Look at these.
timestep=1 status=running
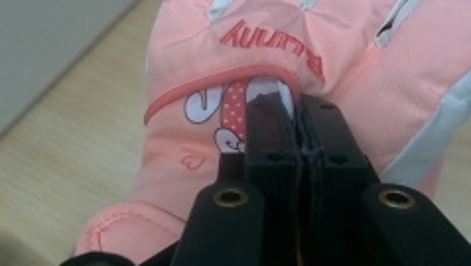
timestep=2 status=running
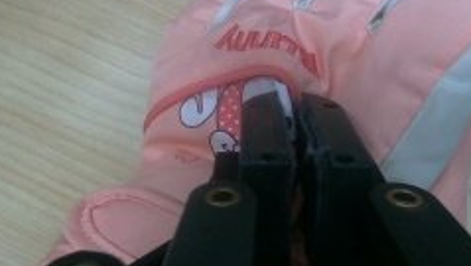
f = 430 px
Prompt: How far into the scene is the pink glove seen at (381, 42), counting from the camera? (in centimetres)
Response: The depth is 12.3 centimetres.

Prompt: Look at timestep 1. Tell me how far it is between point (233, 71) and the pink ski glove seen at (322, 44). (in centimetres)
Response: They're about 2.9 centimetres apart.

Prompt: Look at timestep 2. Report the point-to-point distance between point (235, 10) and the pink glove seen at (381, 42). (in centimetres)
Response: About 5.1 centimetres apart.

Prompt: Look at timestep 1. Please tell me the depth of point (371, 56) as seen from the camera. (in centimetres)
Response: The depth is 12.9 centimetres.

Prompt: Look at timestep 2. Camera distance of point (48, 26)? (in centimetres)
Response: Estimated at 20.3 centimetres.

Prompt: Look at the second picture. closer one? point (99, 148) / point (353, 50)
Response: Closer: point (353, 50)

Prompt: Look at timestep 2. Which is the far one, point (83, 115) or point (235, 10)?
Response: Farther: point (83, 115)

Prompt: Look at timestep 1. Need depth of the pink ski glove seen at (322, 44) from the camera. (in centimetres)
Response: Approximately 13.2 centimetres.

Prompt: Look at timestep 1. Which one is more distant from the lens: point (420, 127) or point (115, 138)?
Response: The more distant is point (115, 138).

